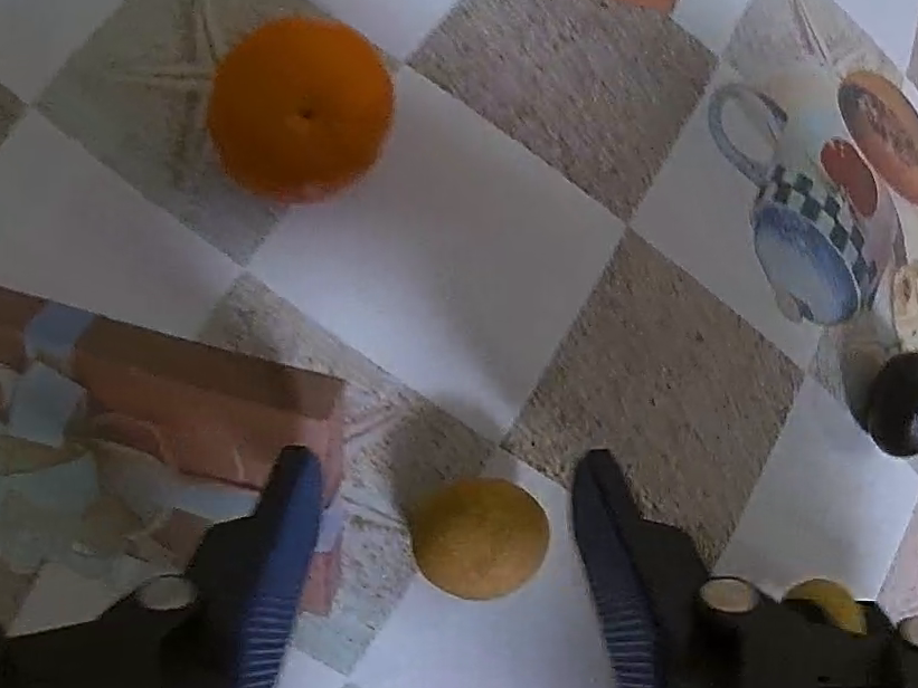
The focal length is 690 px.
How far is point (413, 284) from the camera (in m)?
0.148
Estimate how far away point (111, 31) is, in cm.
14.3
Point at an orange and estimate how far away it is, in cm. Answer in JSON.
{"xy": [300, 110], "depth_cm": 12.0}
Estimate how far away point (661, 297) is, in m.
0.160
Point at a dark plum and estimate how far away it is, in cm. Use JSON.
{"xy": [908, 403], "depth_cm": 15.2}
